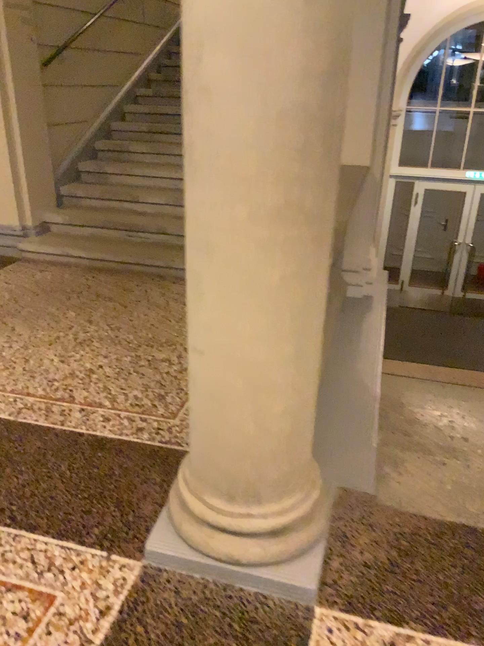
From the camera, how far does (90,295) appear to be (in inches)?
146

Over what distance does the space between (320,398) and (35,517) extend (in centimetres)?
132

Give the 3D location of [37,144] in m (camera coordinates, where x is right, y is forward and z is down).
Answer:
(-1.60, 4.23, -1.35)

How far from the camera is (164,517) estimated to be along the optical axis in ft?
5.76

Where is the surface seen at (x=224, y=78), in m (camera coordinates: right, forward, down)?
(-0.04, 1.13, -0.50)

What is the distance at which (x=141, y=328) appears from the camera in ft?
10.6

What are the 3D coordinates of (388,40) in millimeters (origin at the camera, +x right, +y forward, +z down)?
(874, 3197, -1635)

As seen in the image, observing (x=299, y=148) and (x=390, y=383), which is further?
(x=390, y=383)

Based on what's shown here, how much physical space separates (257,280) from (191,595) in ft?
3.14

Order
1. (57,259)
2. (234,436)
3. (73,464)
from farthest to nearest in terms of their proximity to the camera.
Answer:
1. (57,259)
2. (73,464)
3. (234,436)

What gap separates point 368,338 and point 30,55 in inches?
128

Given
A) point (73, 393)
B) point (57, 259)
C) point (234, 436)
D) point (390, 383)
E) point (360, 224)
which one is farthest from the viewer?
point (390, 383)

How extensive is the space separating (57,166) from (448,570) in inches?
166

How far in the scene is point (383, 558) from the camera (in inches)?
67.0

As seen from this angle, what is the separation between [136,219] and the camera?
4395 mm

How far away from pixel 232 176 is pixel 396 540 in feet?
4.27

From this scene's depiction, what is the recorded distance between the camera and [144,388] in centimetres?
259

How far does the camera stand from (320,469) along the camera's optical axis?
80.3 inches

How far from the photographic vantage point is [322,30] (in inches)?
42.2

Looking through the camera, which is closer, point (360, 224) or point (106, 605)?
point (106, 605)

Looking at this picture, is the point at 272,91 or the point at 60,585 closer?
the point at 272,91

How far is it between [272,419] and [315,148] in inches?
27.2

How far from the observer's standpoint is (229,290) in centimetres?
131
